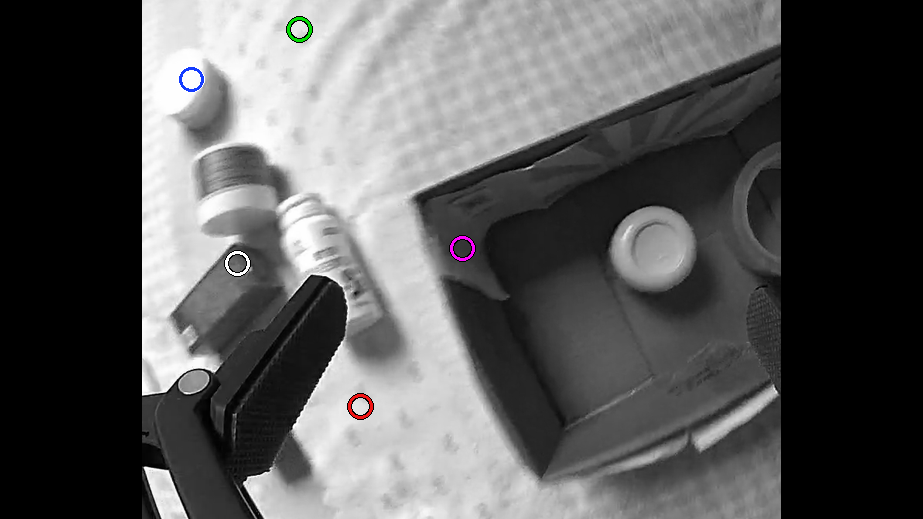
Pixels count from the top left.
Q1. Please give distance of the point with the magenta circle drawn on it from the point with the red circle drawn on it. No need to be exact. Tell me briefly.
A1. Just about 16 cm.

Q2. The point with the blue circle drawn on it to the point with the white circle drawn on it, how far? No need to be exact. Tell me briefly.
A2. Straight line: 18 cm.

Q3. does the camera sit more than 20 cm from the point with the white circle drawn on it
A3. Yep.

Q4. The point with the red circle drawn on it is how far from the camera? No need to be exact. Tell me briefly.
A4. The point with the red circle drawn on it sits about 36 cm away.

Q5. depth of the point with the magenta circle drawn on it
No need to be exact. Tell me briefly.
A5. Around 30 cm.

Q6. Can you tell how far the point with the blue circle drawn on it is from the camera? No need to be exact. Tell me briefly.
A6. That's 38 cm.

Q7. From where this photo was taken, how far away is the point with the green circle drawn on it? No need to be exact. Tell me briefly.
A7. Close to 40 cm.

